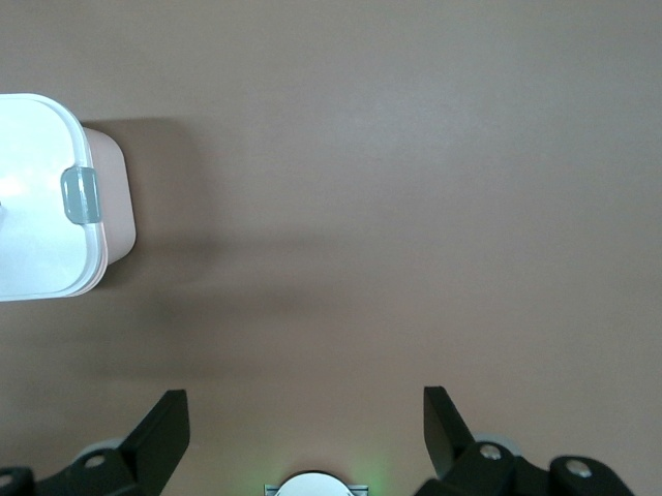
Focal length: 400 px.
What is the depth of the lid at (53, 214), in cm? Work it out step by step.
True span ≈ 23.4 cm
Edges: (53, 101), (53, 297)
Apparent span = 297 − 101 = 196 px
Distance = focal length × true span ÷ apparent span = 400 × 23.4 ÷ 196 = 47.8 cm
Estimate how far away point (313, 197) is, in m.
0.613
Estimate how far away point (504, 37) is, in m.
0.562
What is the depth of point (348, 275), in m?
0.636
